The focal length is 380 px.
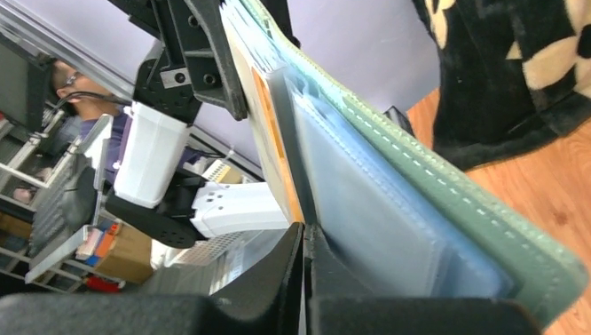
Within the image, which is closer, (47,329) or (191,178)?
(47,329)

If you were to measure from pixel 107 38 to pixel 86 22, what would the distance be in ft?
0.118

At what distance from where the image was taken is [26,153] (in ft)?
12.917

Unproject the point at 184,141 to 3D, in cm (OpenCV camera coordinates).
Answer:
(-11.4, -2.6, 40.5)

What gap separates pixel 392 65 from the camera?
0.687 m

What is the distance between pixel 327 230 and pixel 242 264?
2.529 feet

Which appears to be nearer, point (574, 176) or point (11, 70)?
point (574, 176)

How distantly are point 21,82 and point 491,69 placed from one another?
2.111 feet

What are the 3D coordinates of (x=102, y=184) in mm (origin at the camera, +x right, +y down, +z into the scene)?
(-270, 24, 552)

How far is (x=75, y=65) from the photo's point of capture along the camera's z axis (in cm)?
66.2

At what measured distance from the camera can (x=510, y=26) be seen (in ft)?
1.278

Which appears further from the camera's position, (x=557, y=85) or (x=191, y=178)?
(x=191, y=178)

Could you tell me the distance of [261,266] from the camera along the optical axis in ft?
0.323

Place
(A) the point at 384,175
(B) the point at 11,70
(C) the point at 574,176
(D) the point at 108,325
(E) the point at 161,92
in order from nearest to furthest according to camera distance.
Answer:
(D) the point at 108,325 < (A) the point at 384,175 < (E) the point at 161,92 < (C) the point at 574,176 < (B) the point at 11,70

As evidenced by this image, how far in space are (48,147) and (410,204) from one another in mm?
4798

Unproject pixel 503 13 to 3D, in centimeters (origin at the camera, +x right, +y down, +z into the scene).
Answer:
(21.9, -16.2, 39.2)

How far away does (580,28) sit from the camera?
1.173 ft

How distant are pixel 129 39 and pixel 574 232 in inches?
26.99

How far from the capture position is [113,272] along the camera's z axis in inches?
156.83

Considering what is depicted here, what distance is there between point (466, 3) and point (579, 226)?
269mm

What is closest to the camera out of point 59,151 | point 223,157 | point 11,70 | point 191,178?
point 191,178

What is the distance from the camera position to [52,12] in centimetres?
63.4

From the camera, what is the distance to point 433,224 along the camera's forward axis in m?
0.079
